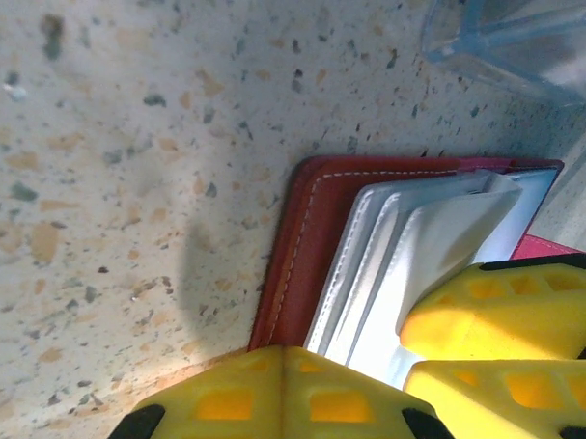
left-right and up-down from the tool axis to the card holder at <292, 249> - right: 0.2 cm, then up: 3.4 cm
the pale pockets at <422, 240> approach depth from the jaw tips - 2.5 cm
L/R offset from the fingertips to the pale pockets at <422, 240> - right: 3.9 cm
